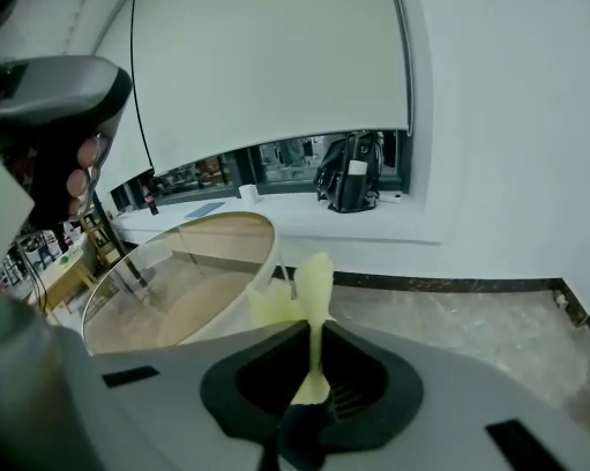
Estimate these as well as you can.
Need depth of the spot at pixel (299, 77) from the camera.
Around 560 mm
Need depth of the spot at pixel (225, 120) from the camera.
Around 769 mm
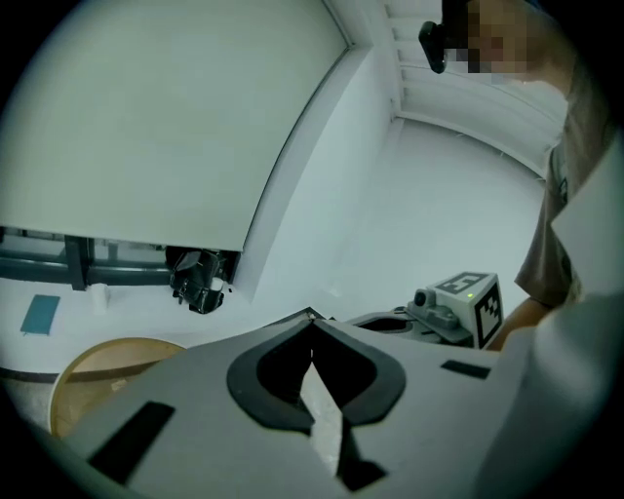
Need depth of the spot at pixel (352, 251) from the camera.
Around 1560 mm
Need depth of the spot at pixel (345, 220) from the camera.
Around 1415 mm
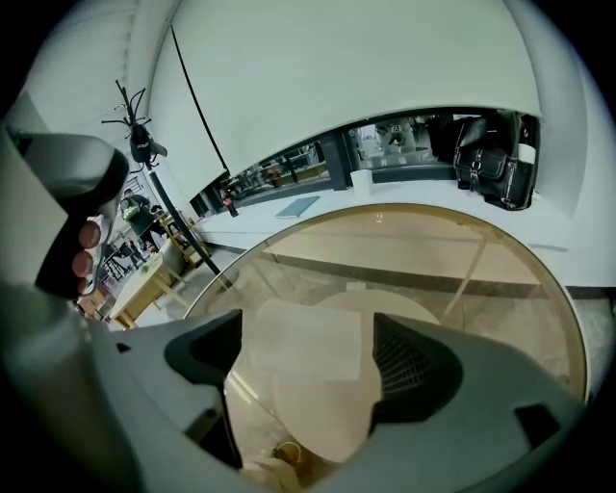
Need depth of the spot at pixel (270, 203) from the camera.
Around 997 mm
Need depth of the spot at pixel (192, 142) from the camera.
Around 988 mm
